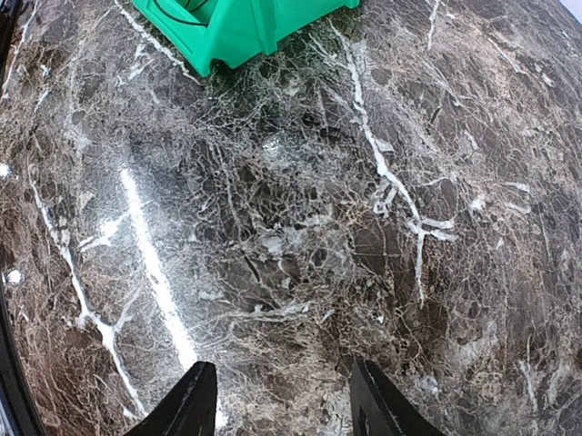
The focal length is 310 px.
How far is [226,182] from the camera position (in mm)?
198

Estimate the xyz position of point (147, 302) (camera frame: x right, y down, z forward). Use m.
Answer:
(-0.088, 0.054, 0.185)

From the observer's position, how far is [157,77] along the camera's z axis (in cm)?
22.6

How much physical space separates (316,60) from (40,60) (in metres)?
0.327

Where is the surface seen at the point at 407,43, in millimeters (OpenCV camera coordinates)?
(102, -143, 212)

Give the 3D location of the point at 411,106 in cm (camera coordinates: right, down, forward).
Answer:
(9.1, -7.9, 19.8)

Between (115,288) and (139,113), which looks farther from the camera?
(139,113)

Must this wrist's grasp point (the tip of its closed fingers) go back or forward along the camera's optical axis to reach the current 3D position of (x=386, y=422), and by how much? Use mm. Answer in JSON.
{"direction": "back", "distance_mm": 34}

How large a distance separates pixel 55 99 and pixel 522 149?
416 mm

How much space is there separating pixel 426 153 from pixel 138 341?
8.97 inches

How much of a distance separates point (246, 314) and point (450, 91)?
21.4 cm

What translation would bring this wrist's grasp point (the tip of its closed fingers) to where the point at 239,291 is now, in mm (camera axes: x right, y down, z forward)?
(-26, -9, 88)

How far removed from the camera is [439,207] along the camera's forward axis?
181 mm

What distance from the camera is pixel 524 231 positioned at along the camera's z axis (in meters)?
0.171

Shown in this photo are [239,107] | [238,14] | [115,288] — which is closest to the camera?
[238,14]

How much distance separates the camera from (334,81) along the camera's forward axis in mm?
208

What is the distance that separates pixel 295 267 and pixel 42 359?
21.8cm

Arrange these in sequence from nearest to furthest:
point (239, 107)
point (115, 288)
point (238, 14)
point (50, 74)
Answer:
point (238, 14) < point (115, 288) < point (239, 107) < point (50, 74)

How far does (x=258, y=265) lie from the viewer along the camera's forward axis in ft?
0.604

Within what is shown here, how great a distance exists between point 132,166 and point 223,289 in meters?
0.113

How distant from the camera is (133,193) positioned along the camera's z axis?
0.203 m

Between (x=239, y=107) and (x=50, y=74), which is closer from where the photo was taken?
(x=239, y=107)

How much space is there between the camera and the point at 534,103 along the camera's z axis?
19.1cm

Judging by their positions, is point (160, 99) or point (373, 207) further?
point (160, 99)

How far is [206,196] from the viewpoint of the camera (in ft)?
0.646

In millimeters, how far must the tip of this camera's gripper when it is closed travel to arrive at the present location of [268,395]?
90

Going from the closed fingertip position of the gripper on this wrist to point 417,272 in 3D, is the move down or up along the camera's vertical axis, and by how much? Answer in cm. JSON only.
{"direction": "up", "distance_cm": 1.9}
